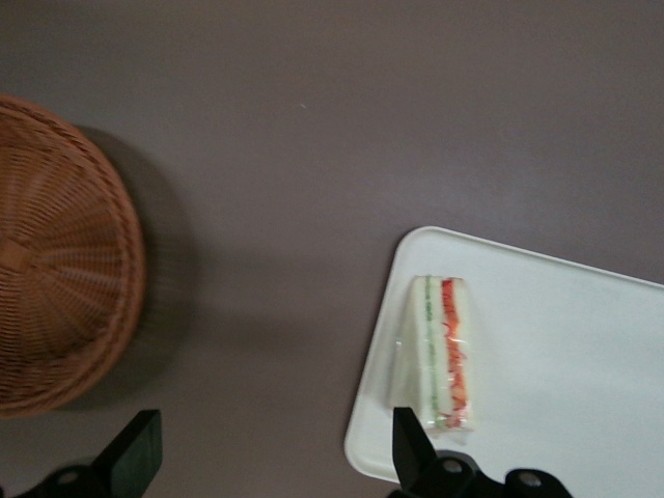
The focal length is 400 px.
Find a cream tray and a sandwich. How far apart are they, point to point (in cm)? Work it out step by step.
Cream tray: pixel (582, 363), depth: about 41.2 cm
Sandwich: pixel (442, 359), depth: about 35.5 cm
Offset across the image: about 16.1 cm
Depth offset = 41.2 - 35.5 = 5.7 cm
Distance = sqrt(offset across the image^2 + depth offset^2) = sqrt(16.1^2 + 5.7^2) = 17.1 cm
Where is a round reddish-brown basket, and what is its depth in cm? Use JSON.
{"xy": [51, 258], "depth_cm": 39.8}
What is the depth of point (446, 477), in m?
0.098
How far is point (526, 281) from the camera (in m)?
0.408
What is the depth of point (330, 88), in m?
0.400
